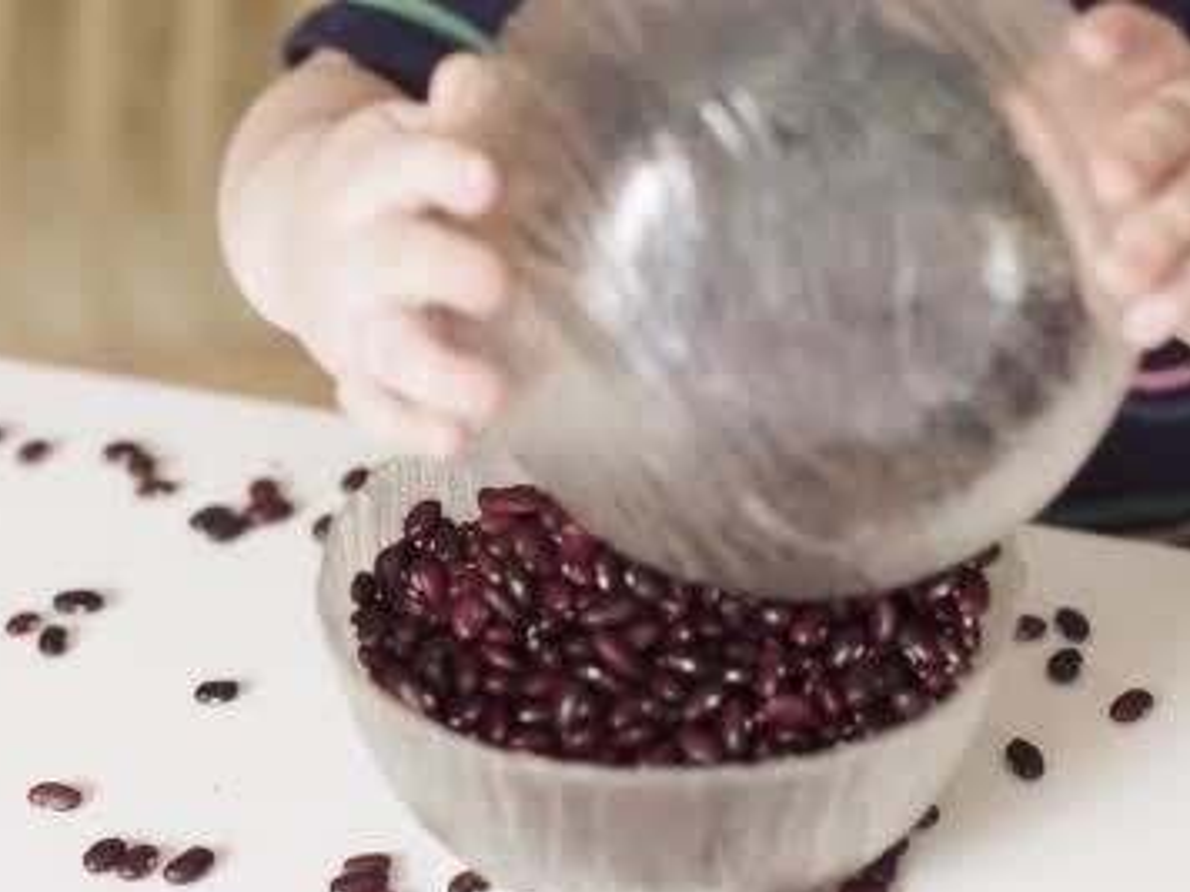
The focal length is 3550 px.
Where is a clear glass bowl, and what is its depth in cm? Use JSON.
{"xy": [640, 806], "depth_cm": 72.0}
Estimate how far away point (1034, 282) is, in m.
0.676
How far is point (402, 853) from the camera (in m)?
0.799
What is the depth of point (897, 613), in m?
0.772
